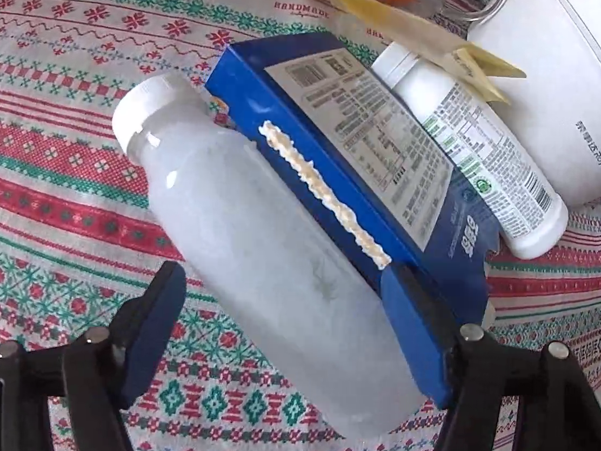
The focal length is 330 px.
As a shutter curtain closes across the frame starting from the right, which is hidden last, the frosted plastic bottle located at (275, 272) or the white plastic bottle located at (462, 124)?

The frosted plastic bottle.

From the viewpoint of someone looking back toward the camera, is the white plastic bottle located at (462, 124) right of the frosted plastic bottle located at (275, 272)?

No.

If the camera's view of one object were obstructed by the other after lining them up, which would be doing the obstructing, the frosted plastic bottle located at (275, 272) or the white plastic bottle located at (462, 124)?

The frosted plastic bottle.

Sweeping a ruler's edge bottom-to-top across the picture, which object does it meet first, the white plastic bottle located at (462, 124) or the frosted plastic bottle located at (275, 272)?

The frosted plastic bottle.

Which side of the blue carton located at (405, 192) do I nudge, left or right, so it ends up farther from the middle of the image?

Left.

